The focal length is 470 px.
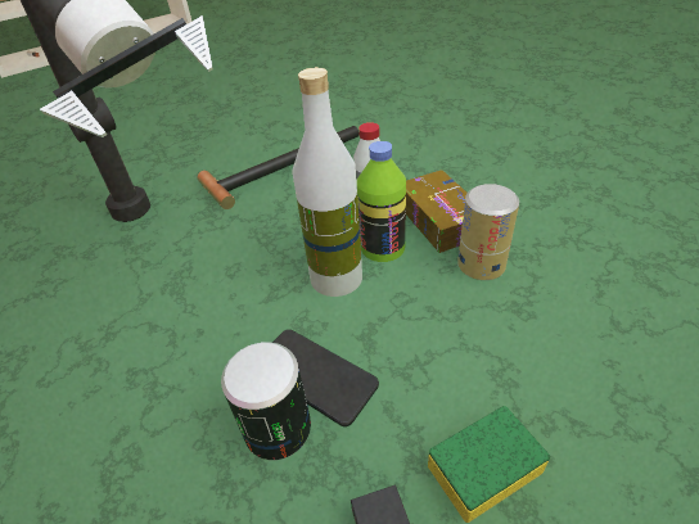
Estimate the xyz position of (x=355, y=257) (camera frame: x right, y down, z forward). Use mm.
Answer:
(8, -6, 635)

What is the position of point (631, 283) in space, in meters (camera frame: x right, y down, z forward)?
(0.378, 0.028, 0.650)

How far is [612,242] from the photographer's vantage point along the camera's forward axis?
2.329 feet

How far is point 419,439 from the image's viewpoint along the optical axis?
20.04 inches

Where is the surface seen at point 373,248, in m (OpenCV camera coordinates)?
(0.035, -0.020, 0.695)

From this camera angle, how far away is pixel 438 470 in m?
0.460

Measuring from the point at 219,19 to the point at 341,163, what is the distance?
1.471m

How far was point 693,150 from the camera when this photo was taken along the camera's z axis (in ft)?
2.853

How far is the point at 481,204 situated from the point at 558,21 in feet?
3.773

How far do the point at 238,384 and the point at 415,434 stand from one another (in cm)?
20.0

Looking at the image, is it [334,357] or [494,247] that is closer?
[334,357]

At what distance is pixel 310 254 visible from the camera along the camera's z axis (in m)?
0.628

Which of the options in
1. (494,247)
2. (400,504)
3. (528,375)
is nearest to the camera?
(400,504)

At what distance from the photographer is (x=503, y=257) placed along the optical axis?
25.26 inches

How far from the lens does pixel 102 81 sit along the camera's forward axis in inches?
16.11

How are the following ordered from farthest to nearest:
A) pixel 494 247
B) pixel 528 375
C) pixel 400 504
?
pixel 494 247 > pixel 528 375 > pixel 400 504

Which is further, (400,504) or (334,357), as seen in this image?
(334,357)

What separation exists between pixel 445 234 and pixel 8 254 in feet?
2.352

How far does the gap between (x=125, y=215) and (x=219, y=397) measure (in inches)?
16.54

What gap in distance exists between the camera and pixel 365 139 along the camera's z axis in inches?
27.08

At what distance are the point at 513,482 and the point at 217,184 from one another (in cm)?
65.6

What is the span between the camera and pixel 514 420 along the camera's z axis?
1.579ft
